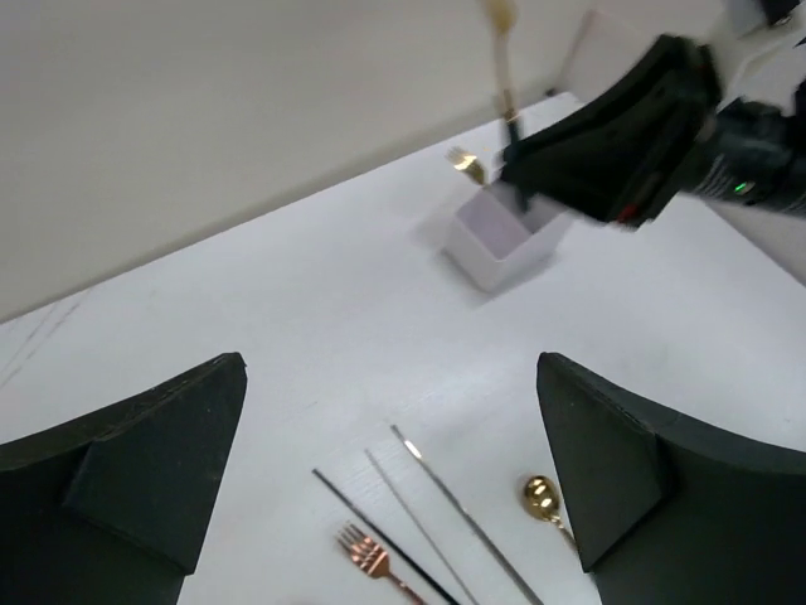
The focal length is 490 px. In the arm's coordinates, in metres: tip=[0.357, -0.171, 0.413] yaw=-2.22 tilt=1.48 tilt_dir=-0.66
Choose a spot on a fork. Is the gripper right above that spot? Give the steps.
Fork: pixel (362, 548)
Going straight down, the gripper lands at: (355, 551)
Error right in the image ≈ 0.007 m
Error up in the image ≈ 0.003 m
Image right, in the arm's axes = (cos(yaw), sin(yaw)) = (cos(-2.22), sin(-2.22)) = (-0.605, -0.797)
Image up, in the arm's axes = (-sin(yaw), cos(yaw)) = (0.797, -0.605)
Move = error right · image right + error up · image up = 0.007 · (-0.605, -0.797) + 0.003 · (0.797, -0.605) = (-0.002, -0.007) m
Target = tip + move = (0.357, -0.171) + (-0.002, -0.007) = (0.355, -0.178) m
Distance to move = √((-0.002)² + (-0.007)²) = 0.007 m
Lined up (within 0.02 m)? 0.007 < 0.02, so yes
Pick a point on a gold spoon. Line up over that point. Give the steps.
Gold spoon: pixel (542, 497)
Going straight down, the gripper lands at: (355, 551)
Error right in the image ≈ 0.195 m
Error up in the image ≈ 0.053 m
Image right, in the arm's axes = (cos(yaw), sin(yaw)) = (cos(-2.22), sin(-2.22)) = (-0.605, -0.797)
Image up, in the arm's axes = (-sin(yaw), cos(yaw)) = (0.797, -0.605)
Move = error right · image right + error up · image up = 0.195 · (-0.605, -0.797) + 0.053 · (0.797, -0.605) = (-0.076, -0.187) m
Target = tip + move = (0.357, -0.171) + (-0.076, -0.187) = (0.281, -0.358) m
Distance to move = √((-0.076)² + (-0.187)²) = 0.202 m
Lined up before the move (within 0.02 m)? 0.202 ≥ 0.02, so no
